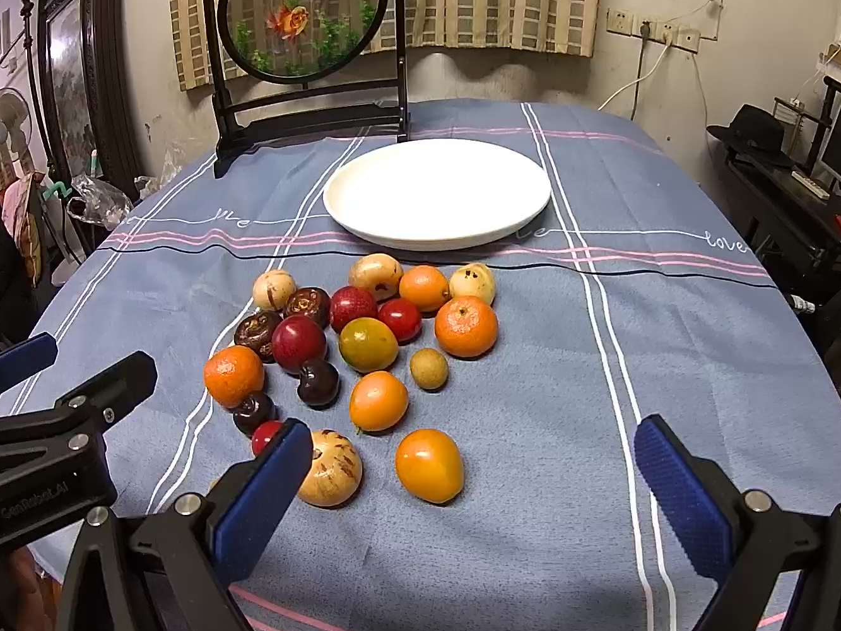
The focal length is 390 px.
the small orange near (464, 322) width, estimated (cm) = 4.5
farther target (the blue cloth near (544, 593), the small orange near (464, 322)) = small orange
the large orange fruit near (422, 286) distance from lens (cm) = 29.8
